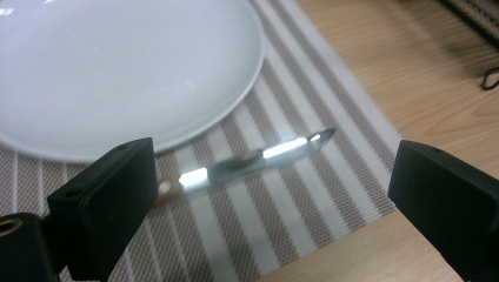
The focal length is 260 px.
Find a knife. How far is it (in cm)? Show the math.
Position in the image: (274, 155)
Edge pixels: (241, 155), (248, 175)
Span in the image = sqrt((248 - 241)^2 + (175 - 155)^2) = 21 px
True span: about 1.3 cm
Distance = focal length * true span / span in the image = 260 * 1.3 / 21 = 16.1 cm
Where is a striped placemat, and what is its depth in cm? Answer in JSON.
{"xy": [223, 236], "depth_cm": 13.7}
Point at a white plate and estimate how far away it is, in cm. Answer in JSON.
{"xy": [125, 71], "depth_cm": 18.6}
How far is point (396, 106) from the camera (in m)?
0.194
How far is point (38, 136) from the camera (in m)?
0.145
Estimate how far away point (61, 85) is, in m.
0.175
